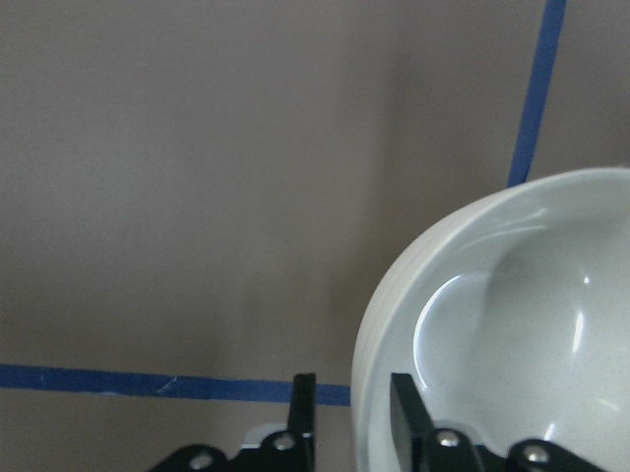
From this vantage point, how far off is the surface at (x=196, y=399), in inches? 7.7 inches.
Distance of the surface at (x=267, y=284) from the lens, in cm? 19.2 centimeters.
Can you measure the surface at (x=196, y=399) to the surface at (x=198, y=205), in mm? 84 millimeters.
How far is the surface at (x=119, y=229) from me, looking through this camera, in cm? 17.8 centimeters.
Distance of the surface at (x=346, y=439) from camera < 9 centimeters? No.
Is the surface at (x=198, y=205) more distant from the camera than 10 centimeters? Yes.
